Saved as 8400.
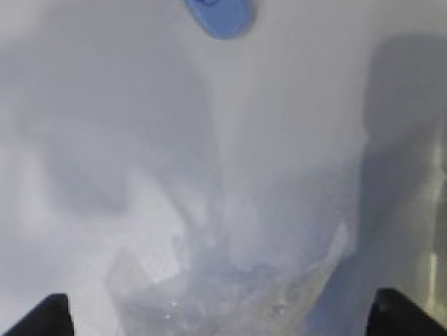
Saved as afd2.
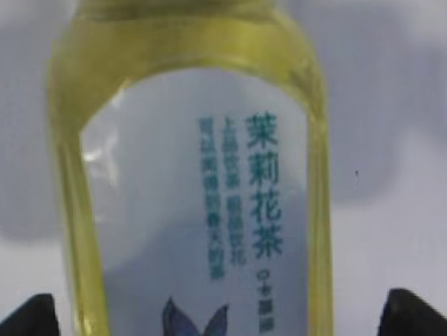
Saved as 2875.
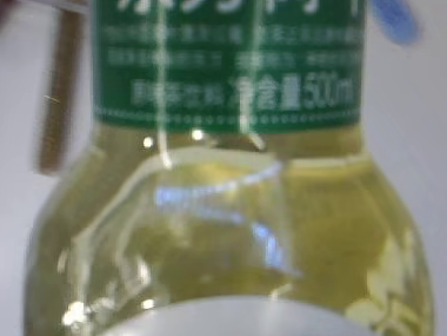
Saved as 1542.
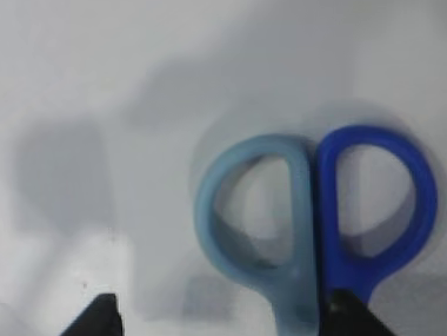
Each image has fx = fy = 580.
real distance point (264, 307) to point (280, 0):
6.9 cm
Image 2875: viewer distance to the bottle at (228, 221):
7.0 cm
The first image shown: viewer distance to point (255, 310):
18.0 cm
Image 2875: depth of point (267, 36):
6.9 cm
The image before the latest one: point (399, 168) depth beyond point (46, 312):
22.0 cm
